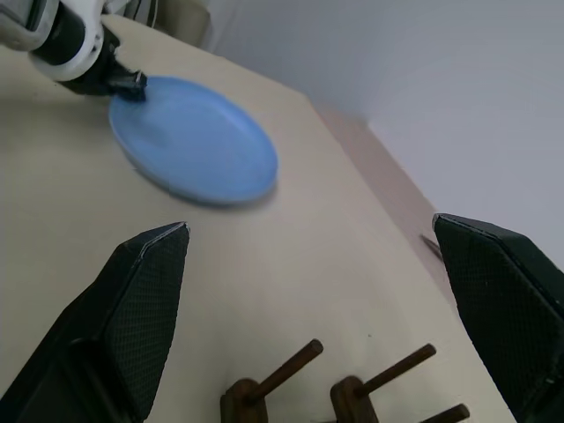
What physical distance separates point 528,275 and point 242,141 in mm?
431

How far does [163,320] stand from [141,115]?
1.161 feet

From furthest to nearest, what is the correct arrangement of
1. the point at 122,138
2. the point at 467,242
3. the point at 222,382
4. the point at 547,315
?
1. the point at 122,138
2. the point at 222,382
3. the point at 467,242
4. the point at 547,315

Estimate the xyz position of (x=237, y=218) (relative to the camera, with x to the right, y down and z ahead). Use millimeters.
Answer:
(-42, 8, 361)

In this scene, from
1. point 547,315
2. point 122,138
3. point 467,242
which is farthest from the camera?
point 122,138

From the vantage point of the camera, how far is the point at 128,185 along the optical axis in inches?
12.12

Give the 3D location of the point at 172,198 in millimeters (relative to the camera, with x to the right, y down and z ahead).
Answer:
(-100, -12, 327)

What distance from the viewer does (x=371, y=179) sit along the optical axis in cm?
64.3

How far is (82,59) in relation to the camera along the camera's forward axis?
0.28 metres

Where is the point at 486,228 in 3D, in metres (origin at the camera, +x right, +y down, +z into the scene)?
(0.049, 0.004, 0.081)

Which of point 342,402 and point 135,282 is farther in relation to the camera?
point 342,402

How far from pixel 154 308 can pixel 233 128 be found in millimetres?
431

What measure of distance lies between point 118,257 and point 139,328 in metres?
0.01

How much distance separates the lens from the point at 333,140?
0.69 meters

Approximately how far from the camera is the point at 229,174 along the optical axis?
15.64 inches

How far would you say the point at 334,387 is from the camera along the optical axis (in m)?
0.27

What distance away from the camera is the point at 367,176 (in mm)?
643

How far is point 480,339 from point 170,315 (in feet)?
0.24

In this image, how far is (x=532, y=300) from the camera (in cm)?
6.2

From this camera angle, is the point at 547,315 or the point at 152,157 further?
the point at 152,157

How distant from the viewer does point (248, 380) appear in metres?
0.23

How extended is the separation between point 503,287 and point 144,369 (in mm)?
75

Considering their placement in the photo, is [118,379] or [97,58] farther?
[97,58]
